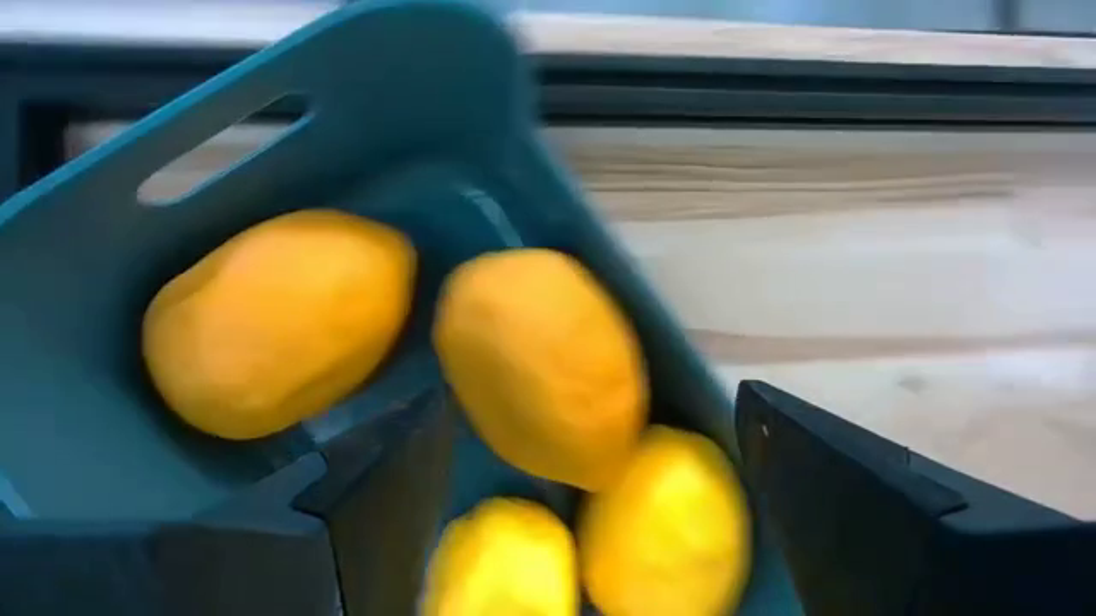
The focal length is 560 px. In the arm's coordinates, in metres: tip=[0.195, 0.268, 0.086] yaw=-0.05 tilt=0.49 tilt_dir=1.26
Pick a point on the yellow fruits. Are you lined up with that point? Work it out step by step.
Yellow fruits: at (540, 370)
Going straight down, the gripper lands at: (569, 401)
Offset right in the image ≈ -0.007 m
Offset up in the image ≈ 0.009 m
Image right, in the arm's axes = (cos(yaw), sin(yaw)) = (cos(-0.05), sin(-0.05)) = (0.999, -0.050)
Image up, in the arm's axes = (-sin(yaw), cos(yaw)) = (0.050, 0.999)
Move = offset right × image right + offset up × image up = -0.007 × (0.999, -0.050) + 0.009 × (0.050, 0.999) = (-0.007, 0.009) m
Goal = tip + move = (0.195, 0.268) + (-0.007, 0.009) = (0.188, 0.277) m
Length of the move = √((-0.007)² + 0.009²) = 0.011 m
Lined up (within 0.02 m)? 0.011 < 0.02, so yes
